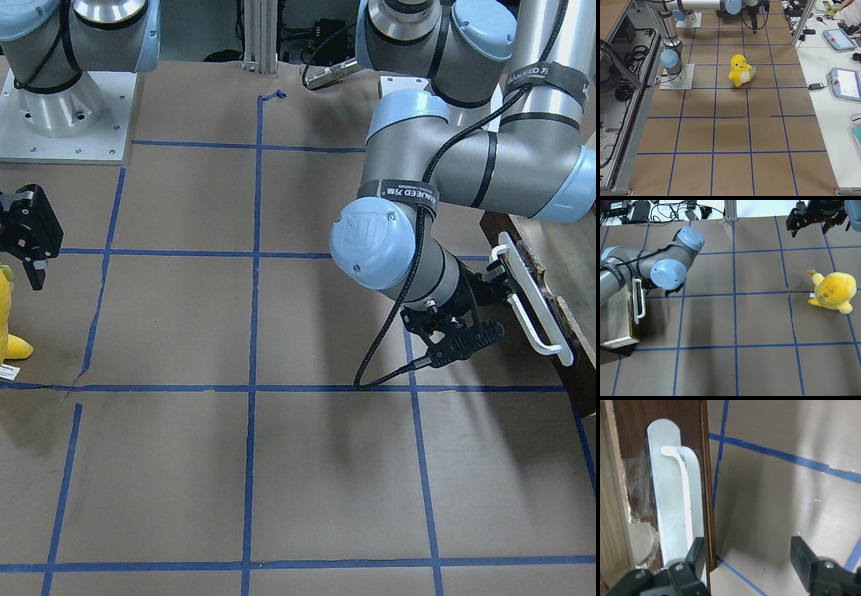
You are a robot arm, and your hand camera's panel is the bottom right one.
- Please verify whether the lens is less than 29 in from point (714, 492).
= Yes
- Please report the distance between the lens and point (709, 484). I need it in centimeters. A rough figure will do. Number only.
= 35
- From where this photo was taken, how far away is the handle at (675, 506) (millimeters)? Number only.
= 165
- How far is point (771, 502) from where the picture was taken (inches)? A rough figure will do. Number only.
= 11
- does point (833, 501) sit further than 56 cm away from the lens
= No
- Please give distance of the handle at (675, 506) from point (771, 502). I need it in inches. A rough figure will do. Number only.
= 6
